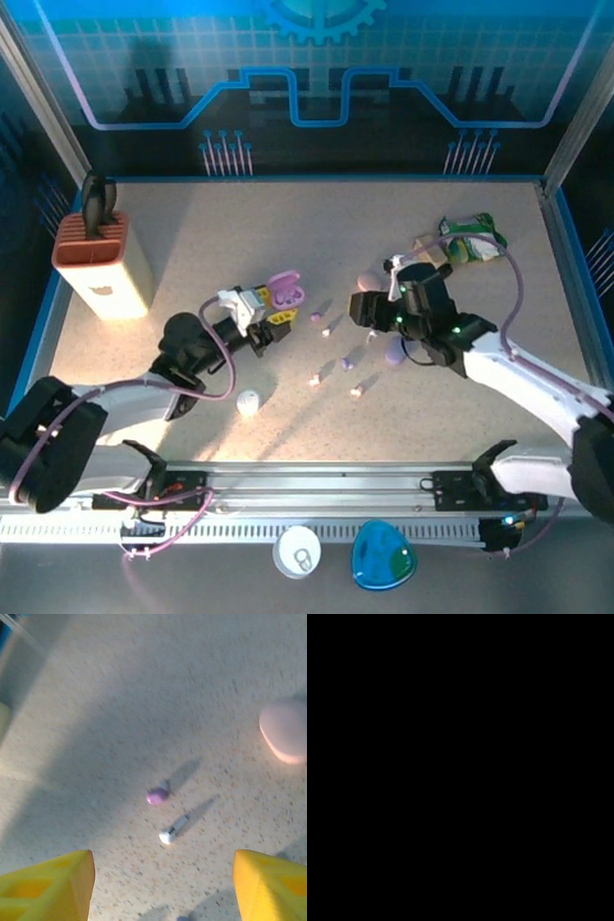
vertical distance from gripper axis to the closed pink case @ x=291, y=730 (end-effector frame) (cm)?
up by 1.0
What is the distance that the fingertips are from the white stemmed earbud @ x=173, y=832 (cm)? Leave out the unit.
14.9
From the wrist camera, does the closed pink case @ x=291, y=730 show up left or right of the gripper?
right
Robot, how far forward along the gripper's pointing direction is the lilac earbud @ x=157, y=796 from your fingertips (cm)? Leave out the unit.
15.3
